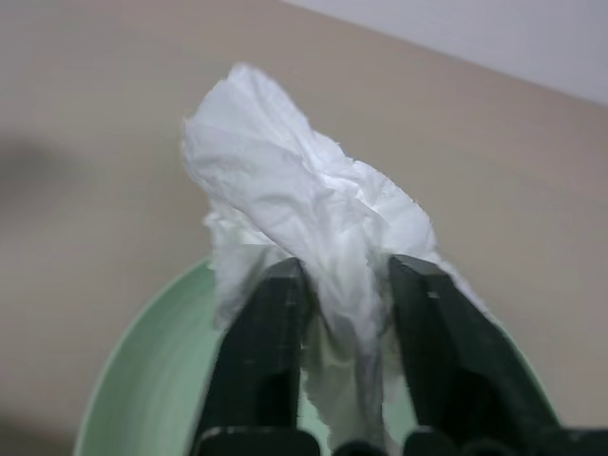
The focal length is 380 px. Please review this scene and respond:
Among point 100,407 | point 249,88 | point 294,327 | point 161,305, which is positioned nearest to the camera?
point 294,327

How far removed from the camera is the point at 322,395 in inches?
3.42

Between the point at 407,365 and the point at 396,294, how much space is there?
0.016 meters

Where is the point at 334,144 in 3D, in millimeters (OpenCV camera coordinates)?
(12, -28, 124)

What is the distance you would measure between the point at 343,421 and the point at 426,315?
3.1 centimetres

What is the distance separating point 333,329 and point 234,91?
0.267 feet

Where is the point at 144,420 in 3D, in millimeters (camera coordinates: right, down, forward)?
(-66, 82, 159)

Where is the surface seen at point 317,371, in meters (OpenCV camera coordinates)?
(0.005, 0.034, 0.088)

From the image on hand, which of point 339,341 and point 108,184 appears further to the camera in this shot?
point 108,184

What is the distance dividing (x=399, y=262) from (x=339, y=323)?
2.0 centimetres

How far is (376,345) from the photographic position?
3.35 inches

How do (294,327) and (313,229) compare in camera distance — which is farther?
(313,229)

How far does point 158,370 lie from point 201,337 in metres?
0.024

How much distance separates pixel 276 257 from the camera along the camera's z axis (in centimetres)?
9.9

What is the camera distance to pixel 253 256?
101 mm

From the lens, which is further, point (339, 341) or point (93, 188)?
point (93, 188)

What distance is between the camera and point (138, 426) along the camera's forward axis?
15.6 centimetres

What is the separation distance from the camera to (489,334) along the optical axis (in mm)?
69

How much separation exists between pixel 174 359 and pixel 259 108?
0.124 metres

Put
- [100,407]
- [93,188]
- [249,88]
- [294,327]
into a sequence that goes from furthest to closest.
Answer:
[93,188]
[100,407]
[249,88]
[294,327]

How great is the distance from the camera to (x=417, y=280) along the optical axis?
8.0 cm

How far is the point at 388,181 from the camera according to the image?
0.399 ft

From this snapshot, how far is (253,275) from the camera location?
0.099 meters
